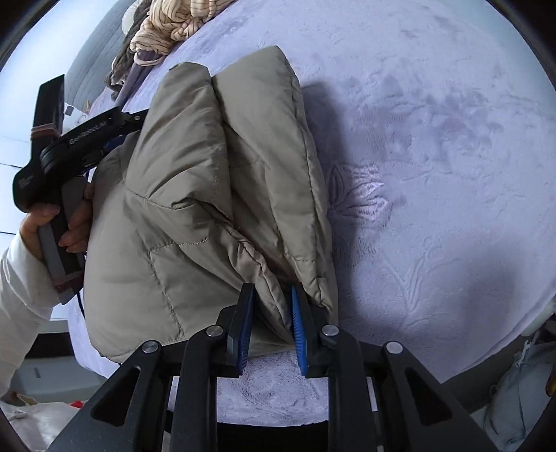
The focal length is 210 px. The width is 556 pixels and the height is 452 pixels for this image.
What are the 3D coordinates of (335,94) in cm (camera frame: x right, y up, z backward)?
(5.4, 12.1, -14.7)

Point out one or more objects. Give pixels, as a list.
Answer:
- pale bag (514, 400)
- jacket (209, 174)

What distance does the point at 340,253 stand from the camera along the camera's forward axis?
13.3cm

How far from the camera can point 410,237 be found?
113 mm

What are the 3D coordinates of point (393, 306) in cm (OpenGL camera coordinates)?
(7.5, -4.3, -11.1)

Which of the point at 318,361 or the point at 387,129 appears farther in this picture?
the point at 387,129

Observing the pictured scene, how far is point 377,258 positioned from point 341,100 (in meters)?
0.13

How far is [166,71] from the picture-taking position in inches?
14.87

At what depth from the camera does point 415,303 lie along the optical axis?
0.345ft

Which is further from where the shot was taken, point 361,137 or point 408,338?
point 361,137

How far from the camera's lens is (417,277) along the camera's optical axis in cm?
10.7

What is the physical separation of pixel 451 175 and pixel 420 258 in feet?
0.20

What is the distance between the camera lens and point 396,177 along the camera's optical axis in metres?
0.12

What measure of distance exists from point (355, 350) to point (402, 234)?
83mm

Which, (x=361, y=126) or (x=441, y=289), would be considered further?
(x=361, y=126)

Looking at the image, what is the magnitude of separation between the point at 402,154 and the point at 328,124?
0.06 m

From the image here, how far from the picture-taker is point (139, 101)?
0.45 metres

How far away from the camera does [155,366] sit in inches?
2.23
